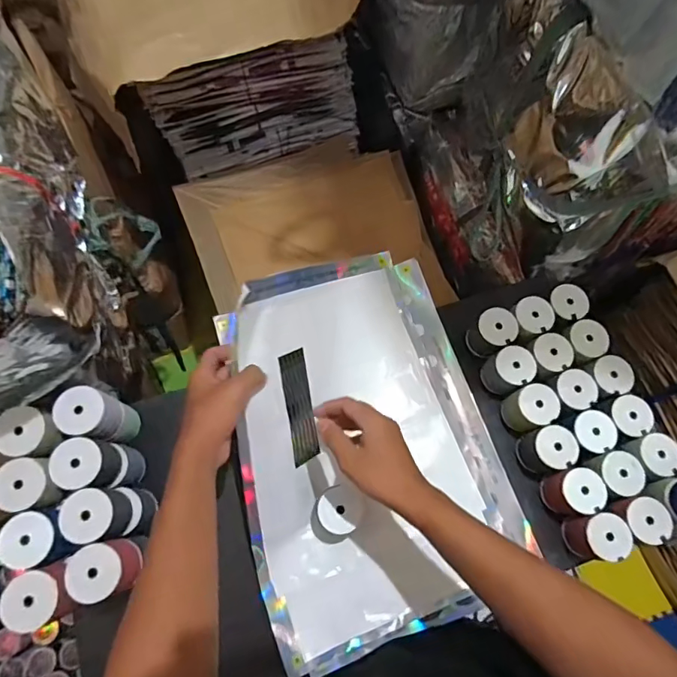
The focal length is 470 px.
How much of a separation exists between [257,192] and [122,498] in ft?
1.909

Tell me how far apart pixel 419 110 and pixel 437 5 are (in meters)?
0.194

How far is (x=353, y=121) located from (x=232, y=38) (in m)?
0.368

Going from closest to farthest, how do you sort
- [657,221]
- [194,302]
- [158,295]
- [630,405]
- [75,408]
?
[75,408], [630,405], [657,221], [158,295], [194,302]

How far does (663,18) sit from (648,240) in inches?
19.33

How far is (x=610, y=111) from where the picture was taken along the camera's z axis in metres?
0.505

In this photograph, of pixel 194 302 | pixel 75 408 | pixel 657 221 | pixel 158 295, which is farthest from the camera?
pixel 194 302

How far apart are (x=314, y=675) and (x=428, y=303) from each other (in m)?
0.515

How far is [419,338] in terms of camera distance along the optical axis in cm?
71.4

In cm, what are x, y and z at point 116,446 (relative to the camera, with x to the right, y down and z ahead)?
(-27.7, 13.4, 58.9)

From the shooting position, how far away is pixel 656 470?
0.611 m

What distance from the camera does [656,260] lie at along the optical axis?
0.799 meters

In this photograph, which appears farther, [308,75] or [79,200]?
[308,75]

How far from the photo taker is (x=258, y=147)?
0.942 m

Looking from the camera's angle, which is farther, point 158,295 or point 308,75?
point 158,295

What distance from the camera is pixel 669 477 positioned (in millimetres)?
601

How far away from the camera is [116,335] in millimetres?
641

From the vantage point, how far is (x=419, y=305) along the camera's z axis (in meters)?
0.728

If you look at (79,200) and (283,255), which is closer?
(79,200)

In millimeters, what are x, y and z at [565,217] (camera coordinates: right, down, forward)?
(313, -167, 649)

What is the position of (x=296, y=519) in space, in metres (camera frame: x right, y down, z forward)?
(-0.055, 0.234, 0.608)

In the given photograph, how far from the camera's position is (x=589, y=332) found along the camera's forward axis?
2.176ft

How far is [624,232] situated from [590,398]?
286 millimetres
